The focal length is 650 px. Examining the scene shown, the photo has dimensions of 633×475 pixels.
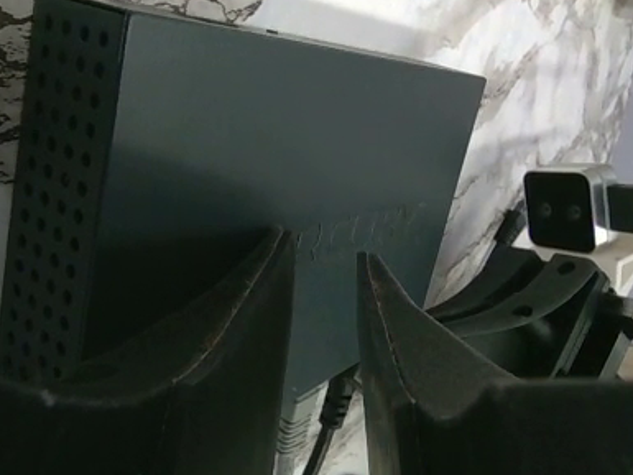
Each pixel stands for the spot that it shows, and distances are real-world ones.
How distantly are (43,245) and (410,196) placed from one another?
119 millimetres

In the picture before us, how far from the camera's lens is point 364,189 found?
0.18m

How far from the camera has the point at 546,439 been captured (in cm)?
3.4

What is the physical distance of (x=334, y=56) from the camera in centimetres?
14.5

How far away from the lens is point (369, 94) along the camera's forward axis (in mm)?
163

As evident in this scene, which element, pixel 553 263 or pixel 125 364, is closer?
pixel 125 364

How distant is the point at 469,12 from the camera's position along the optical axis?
252 mm

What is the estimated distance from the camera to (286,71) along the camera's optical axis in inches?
5.22

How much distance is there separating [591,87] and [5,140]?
448 mm

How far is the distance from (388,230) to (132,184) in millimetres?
106

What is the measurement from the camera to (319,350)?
0.19 meters

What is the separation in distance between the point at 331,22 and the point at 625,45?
440 millimetres

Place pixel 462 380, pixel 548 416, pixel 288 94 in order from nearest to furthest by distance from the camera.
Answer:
pixel 548 416, pixel 462 380, pixel 288 94

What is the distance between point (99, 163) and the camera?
10.5 centimetres

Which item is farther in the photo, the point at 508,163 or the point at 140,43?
the point at 508,163

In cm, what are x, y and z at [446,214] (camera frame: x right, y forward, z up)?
(4.8, 23.7, 0.9)

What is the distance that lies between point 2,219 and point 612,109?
56.2 cm

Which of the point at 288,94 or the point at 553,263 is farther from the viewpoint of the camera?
the point at 553,263

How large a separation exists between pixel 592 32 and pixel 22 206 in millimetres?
408

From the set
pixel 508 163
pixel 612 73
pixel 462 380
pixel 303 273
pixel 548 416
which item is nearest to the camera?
pixel 548 416

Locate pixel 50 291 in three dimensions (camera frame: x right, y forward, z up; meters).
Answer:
(-0.047, 0.117, -0.009)

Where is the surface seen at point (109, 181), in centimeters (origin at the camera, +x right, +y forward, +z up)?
(-3.4, 10.6, 0.9)

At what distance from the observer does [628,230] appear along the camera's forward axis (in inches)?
11.95
